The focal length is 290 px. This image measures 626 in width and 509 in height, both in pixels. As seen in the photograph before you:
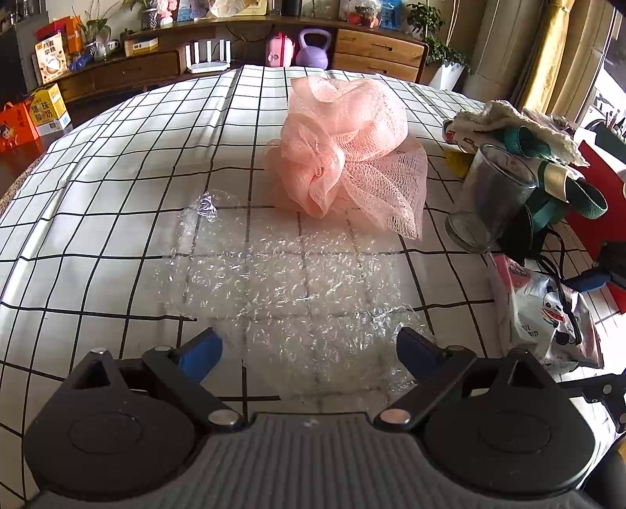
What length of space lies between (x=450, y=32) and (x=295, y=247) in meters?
1.820

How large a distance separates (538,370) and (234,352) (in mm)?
137

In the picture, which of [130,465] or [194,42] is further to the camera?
[194,42]

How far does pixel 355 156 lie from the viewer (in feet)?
0.564

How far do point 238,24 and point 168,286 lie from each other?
1726 mm

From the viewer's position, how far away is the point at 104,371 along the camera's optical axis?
69 millimetres

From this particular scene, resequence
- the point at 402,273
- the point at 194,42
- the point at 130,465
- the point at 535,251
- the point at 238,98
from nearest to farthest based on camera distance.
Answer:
the point at 130,465 < the point at 402,273 < the point at 535,251 < the point at 238,98 < the point at 194,42

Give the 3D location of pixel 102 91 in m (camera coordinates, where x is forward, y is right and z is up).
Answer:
(1.160, -1.201, 0.978)

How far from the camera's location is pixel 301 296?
0.171 metres

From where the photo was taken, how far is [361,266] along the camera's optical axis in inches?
7.43

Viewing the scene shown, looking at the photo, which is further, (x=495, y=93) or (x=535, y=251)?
(x=495, y=93)

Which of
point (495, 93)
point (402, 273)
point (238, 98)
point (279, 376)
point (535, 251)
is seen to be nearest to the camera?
point (279, 376)

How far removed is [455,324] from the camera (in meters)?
0.168

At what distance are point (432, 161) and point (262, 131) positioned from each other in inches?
7.30

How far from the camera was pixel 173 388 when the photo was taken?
0.221 feet

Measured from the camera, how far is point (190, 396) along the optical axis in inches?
2.58

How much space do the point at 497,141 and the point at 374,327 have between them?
19.3 centimetres

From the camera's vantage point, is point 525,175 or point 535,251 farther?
point 535,251

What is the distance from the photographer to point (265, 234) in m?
0.197

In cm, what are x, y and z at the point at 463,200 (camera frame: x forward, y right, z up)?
(20.0, 11.7, 4.6)

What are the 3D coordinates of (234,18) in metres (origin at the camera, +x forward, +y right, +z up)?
(1.106, -0.398, 1.260)

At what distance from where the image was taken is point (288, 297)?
169 millimetres

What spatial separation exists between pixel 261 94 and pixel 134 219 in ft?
0.862
